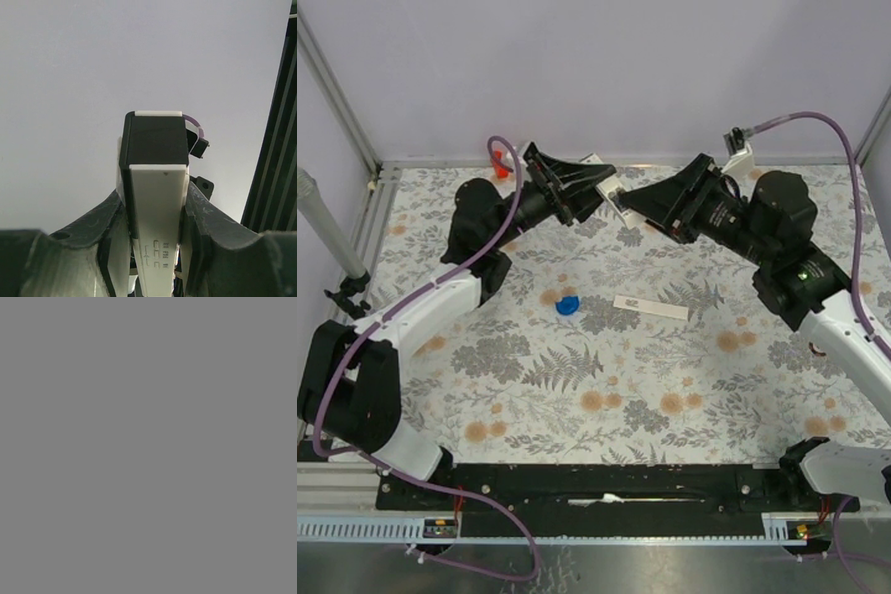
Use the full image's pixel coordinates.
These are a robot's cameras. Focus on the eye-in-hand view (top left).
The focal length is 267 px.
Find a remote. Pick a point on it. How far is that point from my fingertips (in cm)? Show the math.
Where the fingertips would meet: at (159, 184), depth ≈ 14.9 cm
Remote: at (156, 205), depth ≈ 10.0 cm
Forward = object depth - fingertip depth = 10.0 - 14.9 = -4.9 cm
Right of the fingertips ≈ 0.0 cm
Down from the fingertips ≈ 0.1 cm
Total distance = √(forward² + right² + down²) = √((-4.9)² + 0.0² + 0.1²) = 4.9 cm
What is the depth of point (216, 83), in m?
0.795
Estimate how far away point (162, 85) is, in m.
0.756
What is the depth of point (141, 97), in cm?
75.2
